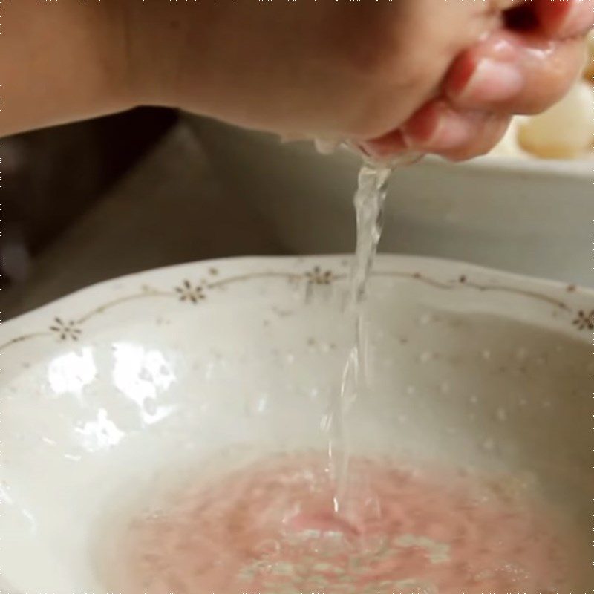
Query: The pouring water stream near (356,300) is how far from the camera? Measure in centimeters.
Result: That's 38.7 centimeters.
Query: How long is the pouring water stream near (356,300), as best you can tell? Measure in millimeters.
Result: It comes to about 88 millimeters.
